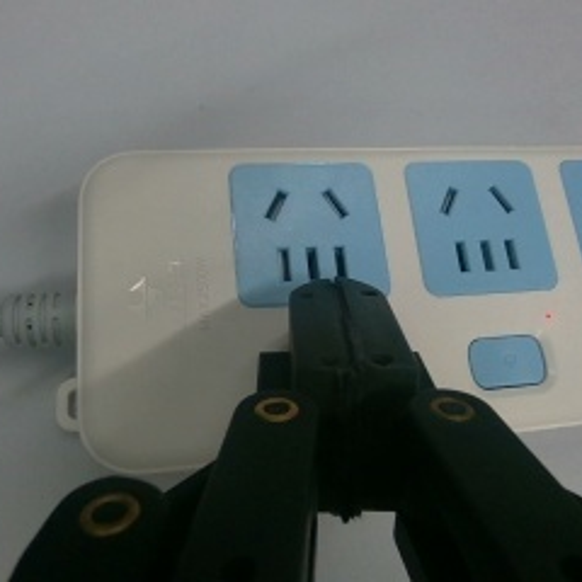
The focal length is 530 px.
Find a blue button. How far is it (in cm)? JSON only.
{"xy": [508, 357], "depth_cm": 11.8}
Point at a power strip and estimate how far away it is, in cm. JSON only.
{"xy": [549, 255], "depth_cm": 12.7}
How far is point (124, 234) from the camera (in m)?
0.114
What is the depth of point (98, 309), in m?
0.109
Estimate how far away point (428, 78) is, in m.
0.176
